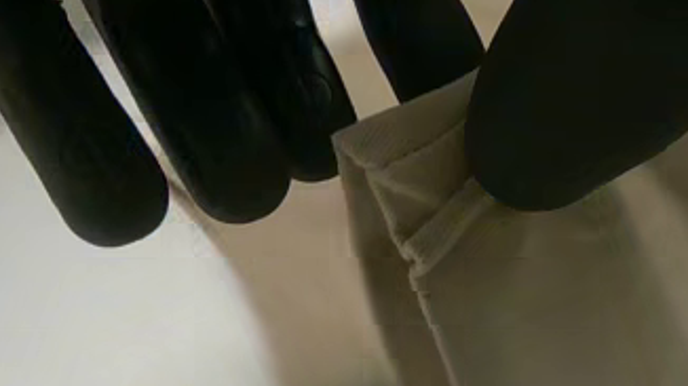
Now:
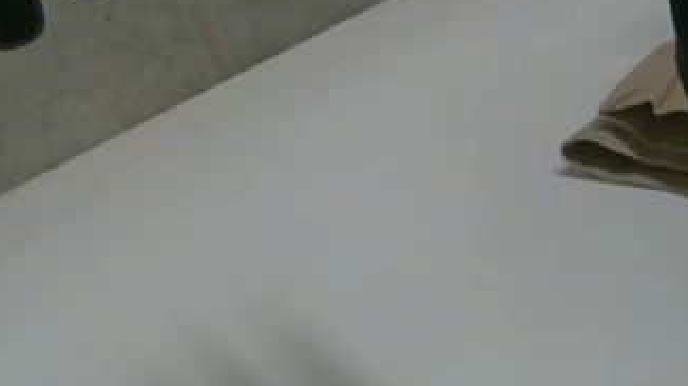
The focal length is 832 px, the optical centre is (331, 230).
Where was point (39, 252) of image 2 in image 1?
out of view
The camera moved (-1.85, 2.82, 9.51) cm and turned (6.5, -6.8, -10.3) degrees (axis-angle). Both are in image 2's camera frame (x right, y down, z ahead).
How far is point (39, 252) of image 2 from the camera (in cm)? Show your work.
Same point in image 1: out of view, so can't triangulate
Estimated depth ≈ 49.6 cm
